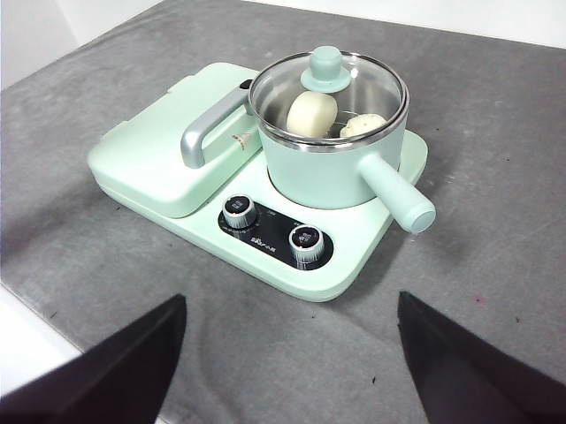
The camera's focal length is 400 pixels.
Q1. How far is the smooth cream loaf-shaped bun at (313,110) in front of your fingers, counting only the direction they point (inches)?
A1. 13.1 in

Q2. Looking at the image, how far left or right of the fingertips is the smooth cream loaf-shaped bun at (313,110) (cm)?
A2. Right: 2.5 cm

